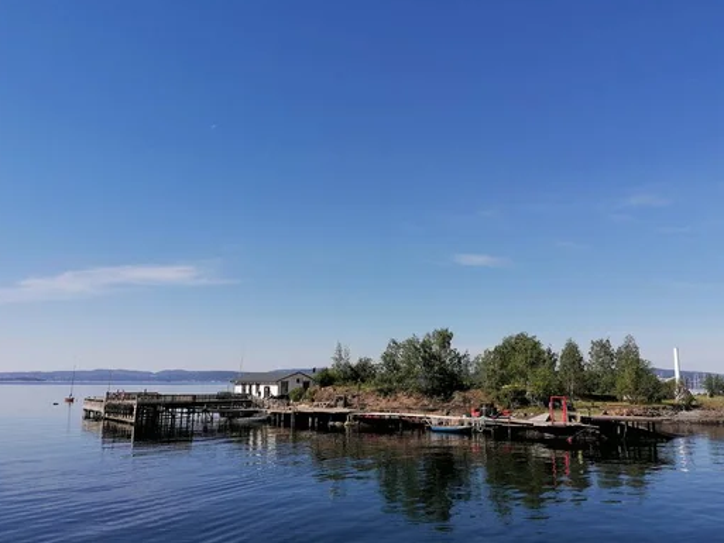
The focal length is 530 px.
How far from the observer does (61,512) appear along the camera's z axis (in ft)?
114

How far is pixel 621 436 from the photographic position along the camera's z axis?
237 feet

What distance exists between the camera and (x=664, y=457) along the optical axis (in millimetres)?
57050

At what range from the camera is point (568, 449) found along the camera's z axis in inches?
2511

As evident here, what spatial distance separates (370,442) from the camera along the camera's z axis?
71.5m

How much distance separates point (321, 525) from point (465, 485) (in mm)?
14875

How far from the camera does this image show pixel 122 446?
224 ft

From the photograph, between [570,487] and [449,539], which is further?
[570,487]

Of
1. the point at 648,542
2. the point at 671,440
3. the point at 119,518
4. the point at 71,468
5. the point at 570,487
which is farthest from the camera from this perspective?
the point at 671,440

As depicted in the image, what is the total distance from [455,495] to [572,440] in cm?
3757

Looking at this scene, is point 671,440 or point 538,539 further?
point 671,440

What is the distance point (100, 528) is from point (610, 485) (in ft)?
122

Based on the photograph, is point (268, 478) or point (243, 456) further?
point (243, 456)

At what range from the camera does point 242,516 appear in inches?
1313

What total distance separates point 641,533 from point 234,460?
40.1 meters

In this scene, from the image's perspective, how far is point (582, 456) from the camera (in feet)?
191

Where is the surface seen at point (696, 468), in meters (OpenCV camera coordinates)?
(32.62, 19.40, 50.04)

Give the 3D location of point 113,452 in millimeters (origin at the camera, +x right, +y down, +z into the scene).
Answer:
(-28800, 21202, 62792)

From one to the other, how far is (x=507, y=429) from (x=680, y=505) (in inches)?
1630

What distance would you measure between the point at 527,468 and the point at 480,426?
1090 inches

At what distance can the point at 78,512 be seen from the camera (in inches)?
1362

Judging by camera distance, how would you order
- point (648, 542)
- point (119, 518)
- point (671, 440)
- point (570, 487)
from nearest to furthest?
point (648, 542) < point (119, 518) < point (570, 487) < point (671, 440)

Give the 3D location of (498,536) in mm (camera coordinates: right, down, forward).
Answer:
(7576, 14725, 28776)
